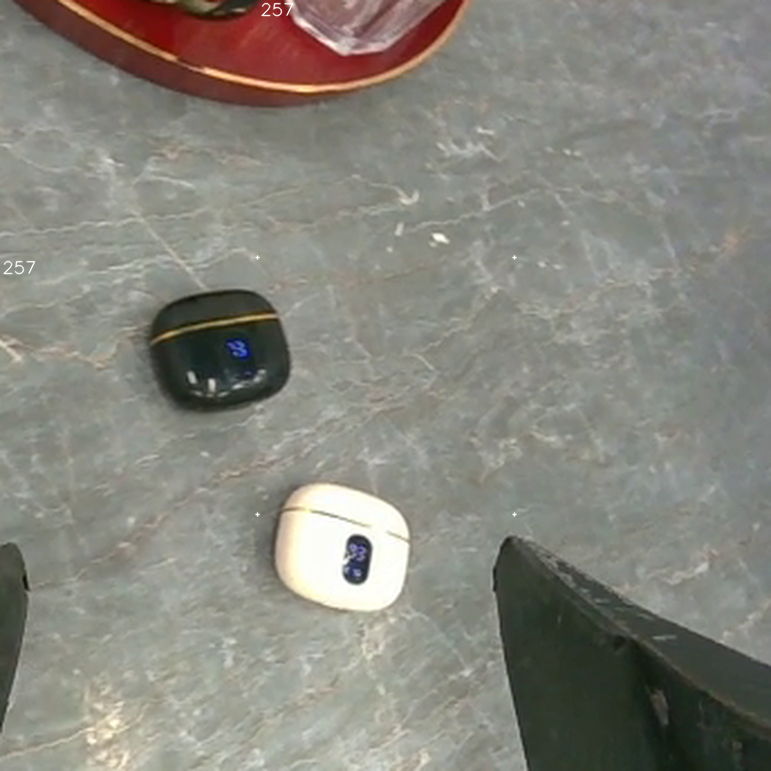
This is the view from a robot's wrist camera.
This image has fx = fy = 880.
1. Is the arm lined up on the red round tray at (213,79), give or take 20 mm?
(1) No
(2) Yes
(1) No
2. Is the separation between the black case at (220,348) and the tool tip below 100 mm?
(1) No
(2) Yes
(1) No
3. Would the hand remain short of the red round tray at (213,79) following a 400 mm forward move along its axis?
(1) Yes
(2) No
(2) No
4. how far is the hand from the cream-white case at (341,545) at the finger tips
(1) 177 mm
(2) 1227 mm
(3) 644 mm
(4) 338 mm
(1) 177 mm
